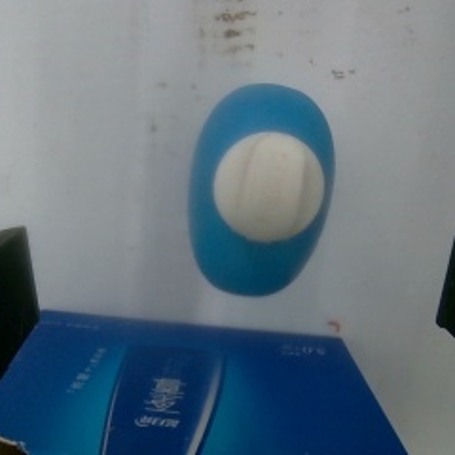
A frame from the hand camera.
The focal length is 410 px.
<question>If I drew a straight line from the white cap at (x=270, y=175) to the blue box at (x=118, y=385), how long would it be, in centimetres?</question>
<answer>The vector from the white cap at (x=270, y=175) to the blue box at (x=118, y=385) has a length of 17.3 cm.</answer>
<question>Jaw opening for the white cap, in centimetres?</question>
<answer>To fit around the white cap, the fingers should spread 3.2 cm.</answer>
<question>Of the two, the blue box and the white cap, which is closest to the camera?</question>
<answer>Of the white cap and the blue box, the one nearer the lens is the white cap.</answer>
